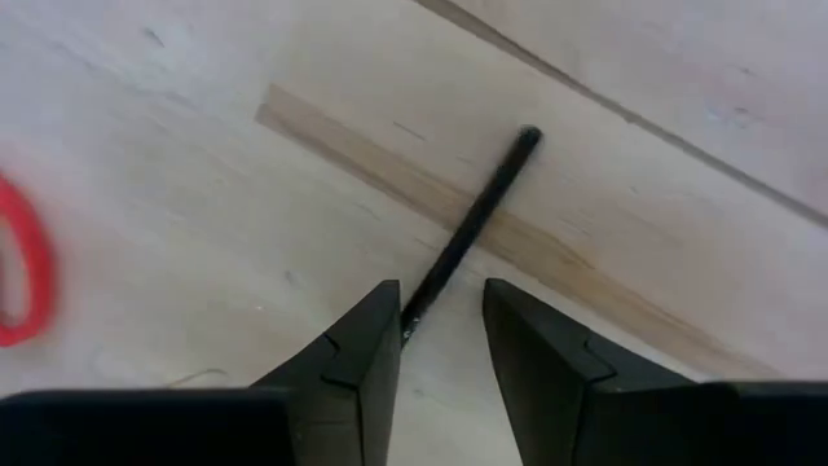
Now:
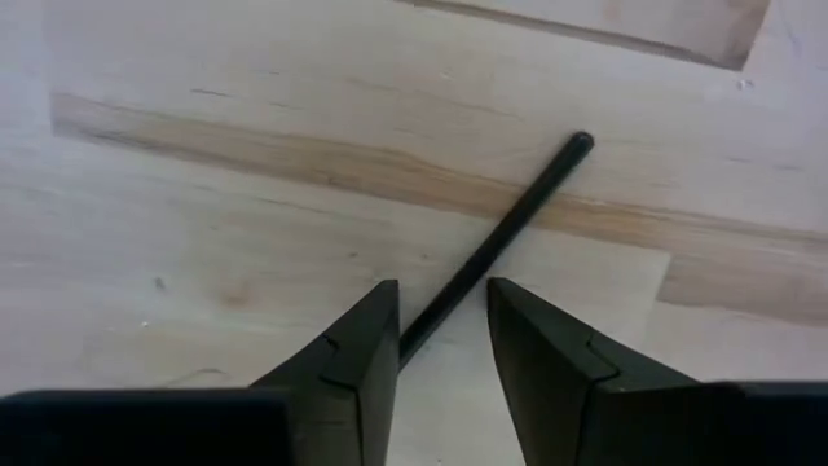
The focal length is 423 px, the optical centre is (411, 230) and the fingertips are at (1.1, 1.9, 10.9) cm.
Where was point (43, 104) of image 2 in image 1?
[260, 92]
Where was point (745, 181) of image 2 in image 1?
out of view
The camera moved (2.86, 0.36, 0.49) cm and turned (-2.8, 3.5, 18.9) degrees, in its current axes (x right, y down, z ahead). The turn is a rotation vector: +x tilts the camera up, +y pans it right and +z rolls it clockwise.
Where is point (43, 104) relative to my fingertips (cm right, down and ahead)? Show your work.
In image 1: (260, 92)
Lens distortion: small
Without the rotation = (260, 92) rotated by (2.8, -3.5, -18.9) degrees = (186, 129)
Shift in x = 186 − 43 = 143 px
Pixels from centre = 186 − 411 = -225 px
Depth = (focal length × move right − pixels from centre × move ahead) ÷ shift = (423 × 2.86 − (-225) × 0.49) ÷ 143 = (1209.78 − (-110.25)) ÷ 143 = 1320.03 ÷ 143 = 9.2 cm
Right of the camera ≈ -8.2 cm
Down from the camera ≈ -2.8 cm
Offset = (right, down, depth) − fingertips = (-8.2, -2.8, 9.2) − (1.1, 1.9, 10.9) = (-9.3, -4.7, -1.7) cm
Between the fingers? no
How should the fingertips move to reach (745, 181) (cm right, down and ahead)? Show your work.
In image 1: out of view, so can't triangulate
Depth by eye ≈ 10.1 cm
Right of the camera = (x − centre x) × depth ÷ focal length = (745 − 411) × 10.1 ÷ 423 = 8.0 cm
Down from the camera = (y − centre y) × depth ÷ focal length = (181 − 230) × 10.1 ÷ 423 = -1.2 cm
Offset = (right, down, depth) − fingertips = (8.0, -1.2, 10.1) − (1.1, 1.9, 10.9) = (6.9, -3.1, -0.8) cm
Between the fingers? no
